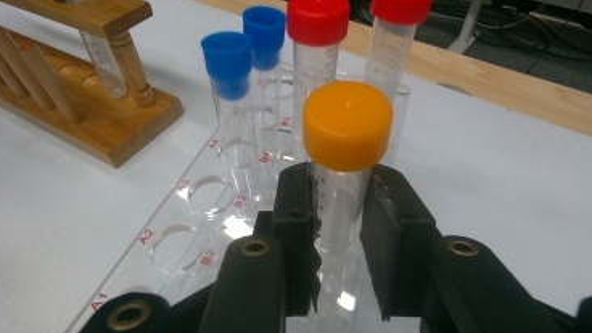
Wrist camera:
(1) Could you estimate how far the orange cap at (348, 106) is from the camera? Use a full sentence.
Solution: Relative to the camera, the orange cap at (348, 106) sits at a depth of 3 in.
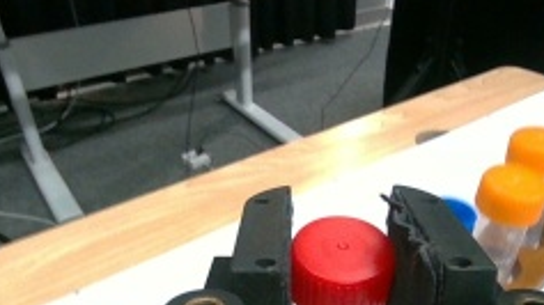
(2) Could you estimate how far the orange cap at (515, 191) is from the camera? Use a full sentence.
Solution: Relative to the camera, the orange cap at (515, 191) sits at a depth of 6 in.
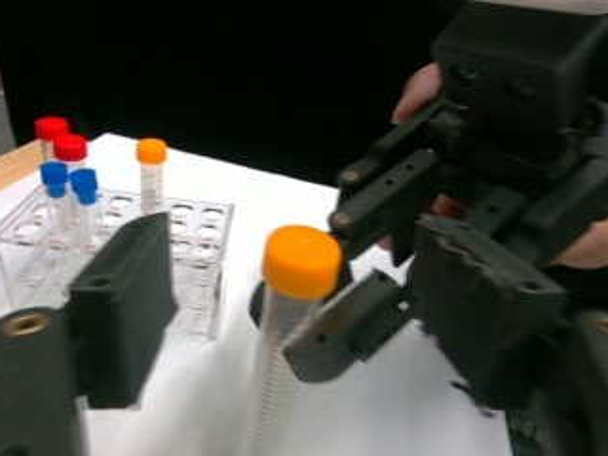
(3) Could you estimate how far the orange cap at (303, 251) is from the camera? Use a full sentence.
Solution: Relative to the camera, the orange cap at (303, 251) sits at a depth of 4 in.
